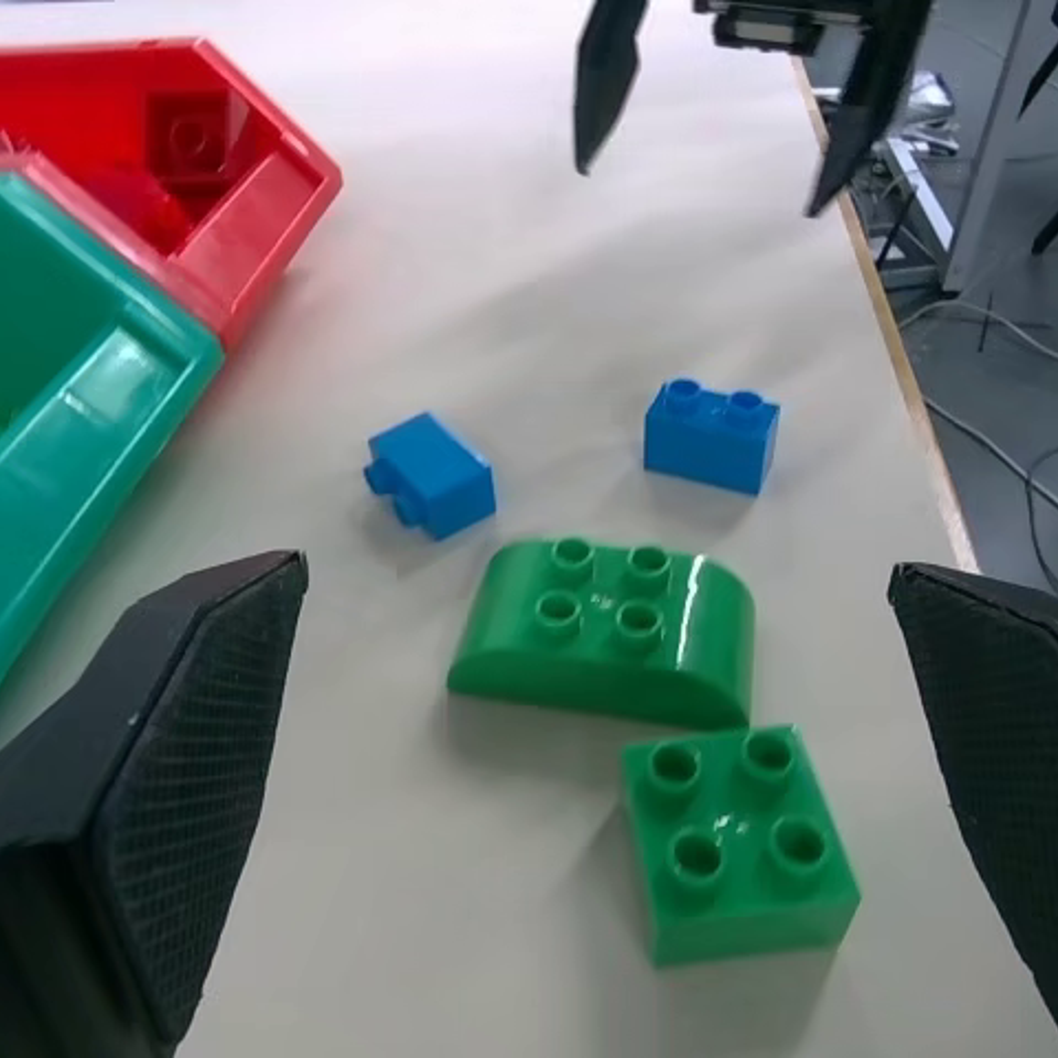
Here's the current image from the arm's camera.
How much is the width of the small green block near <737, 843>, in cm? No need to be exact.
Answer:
Around 3 centimeters, I'd say.
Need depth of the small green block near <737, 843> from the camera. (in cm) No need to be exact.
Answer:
It's roughly 14 centimeters from the lens.
